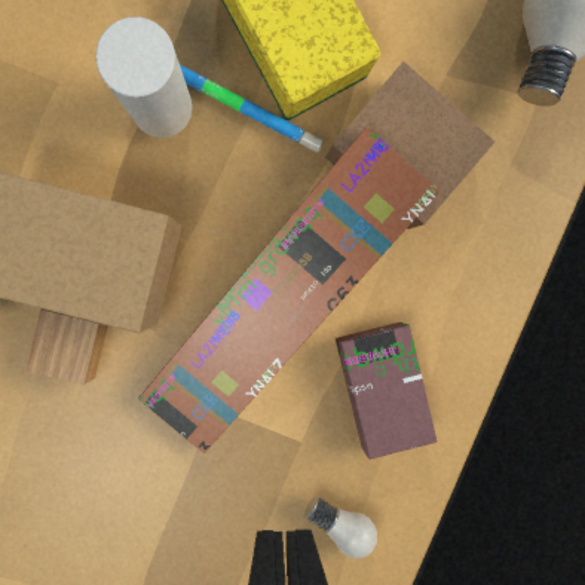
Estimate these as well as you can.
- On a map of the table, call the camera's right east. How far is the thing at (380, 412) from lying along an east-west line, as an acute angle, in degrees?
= 76
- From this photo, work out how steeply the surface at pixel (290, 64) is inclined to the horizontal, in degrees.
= 0
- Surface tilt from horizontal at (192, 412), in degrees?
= 11
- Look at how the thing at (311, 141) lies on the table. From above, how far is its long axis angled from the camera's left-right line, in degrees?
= 27
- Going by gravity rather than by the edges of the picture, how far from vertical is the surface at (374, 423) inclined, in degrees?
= 90
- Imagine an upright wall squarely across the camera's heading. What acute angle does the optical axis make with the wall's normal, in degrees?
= 86
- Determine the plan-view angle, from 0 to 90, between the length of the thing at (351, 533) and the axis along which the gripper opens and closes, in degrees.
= 34
